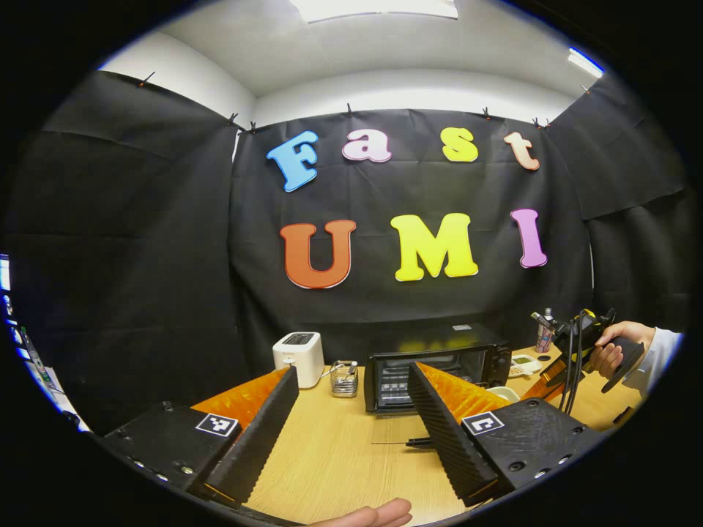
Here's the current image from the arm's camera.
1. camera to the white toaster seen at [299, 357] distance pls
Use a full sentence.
Relative to the camera, the white toaster seen at [299, 357] sits at a depth of 570 millimetres.
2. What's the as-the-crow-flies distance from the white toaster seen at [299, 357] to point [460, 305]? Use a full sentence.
The segment joining the white toaster seen at [299, 357] and point [460, 305] has a length of 603 millimetres.
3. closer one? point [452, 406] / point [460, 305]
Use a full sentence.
Point [452, 406] and point [460, 305] differ in depth, and the closer of them is point [452, 406].
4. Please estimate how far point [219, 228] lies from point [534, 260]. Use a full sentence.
distance from point [219, 228] to point [534, 260] is roughly 1295 millimetres
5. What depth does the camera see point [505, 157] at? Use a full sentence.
Point [505, 157] appears at a camera distance of 811 millimetres.
